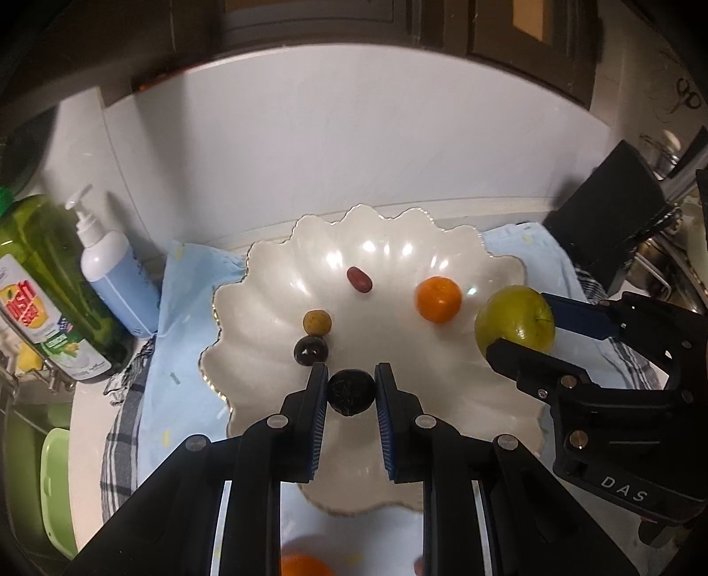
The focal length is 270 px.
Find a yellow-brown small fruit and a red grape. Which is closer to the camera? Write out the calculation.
Yellow-brown small fruit: at (317, 322), depth ≈ 23.4 cm
Red grape: at (359, 279), depth ≈ 27.9 cm
Comparison: 23.4 < 27.9
Answer: yellow-brown small fruit
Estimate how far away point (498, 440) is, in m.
0.065
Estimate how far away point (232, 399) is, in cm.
15.8
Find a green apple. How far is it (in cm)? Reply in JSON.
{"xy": [516, 320], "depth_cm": 11.6}
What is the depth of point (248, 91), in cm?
16.9
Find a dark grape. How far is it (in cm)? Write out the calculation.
Location: (311, 350)
Edge pixels: (293, 355), (327, 345)
Span in pixels = √((327 − 293)² + (355 − 345)²) = 35 px
Real span ≈ 2.9 cm
Distance from the camera = focal length × real span ÷ span in pixels = 270 × 2.9 ÷ 35 = 22.4 cm
